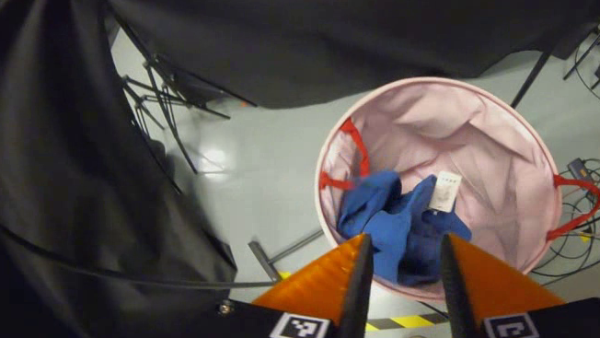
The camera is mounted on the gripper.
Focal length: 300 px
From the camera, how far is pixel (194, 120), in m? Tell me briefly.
Estimated at 1.103 m.
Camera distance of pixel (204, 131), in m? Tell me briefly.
About 1.080 m.
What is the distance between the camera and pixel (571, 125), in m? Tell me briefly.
About 0.695 m.
